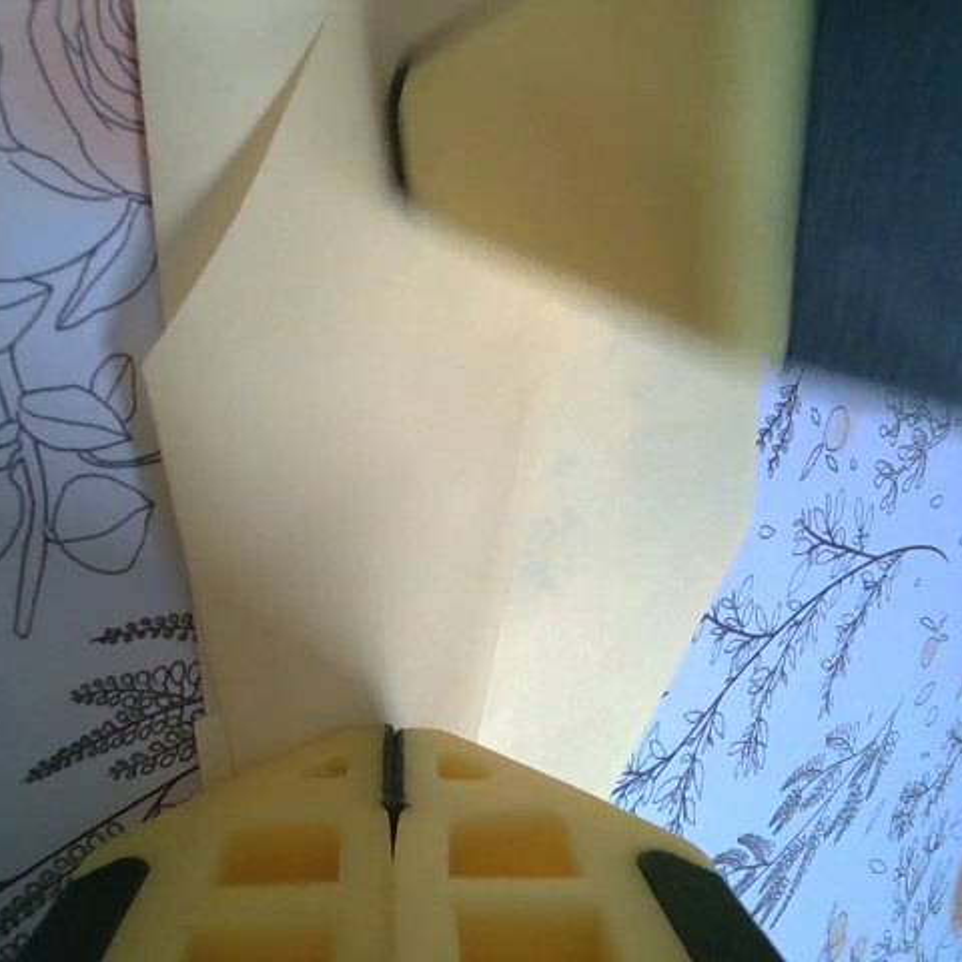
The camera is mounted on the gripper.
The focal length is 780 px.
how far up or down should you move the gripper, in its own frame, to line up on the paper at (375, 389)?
up by 4.4 centimetres
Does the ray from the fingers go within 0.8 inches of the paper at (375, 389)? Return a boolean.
false
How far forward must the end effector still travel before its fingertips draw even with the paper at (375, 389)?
1.1 centimetres
